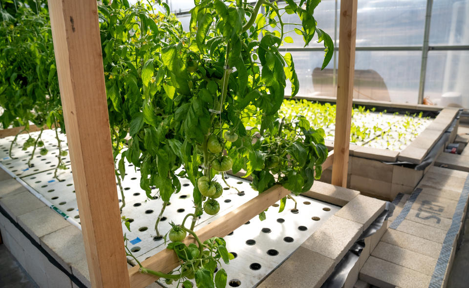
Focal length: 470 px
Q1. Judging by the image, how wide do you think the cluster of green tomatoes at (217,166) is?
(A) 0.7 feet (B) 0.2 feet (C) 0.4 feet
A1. C

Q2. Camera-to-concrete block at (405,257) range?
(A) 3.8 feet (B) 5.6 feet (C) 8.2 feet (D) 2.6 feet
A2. C

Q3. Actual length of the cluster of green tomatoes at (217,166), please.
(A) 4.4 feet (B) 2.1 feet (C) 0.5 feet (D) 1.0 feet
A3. D

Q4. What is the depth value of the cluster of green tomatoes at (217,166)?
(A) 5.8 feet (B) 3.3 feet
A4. A

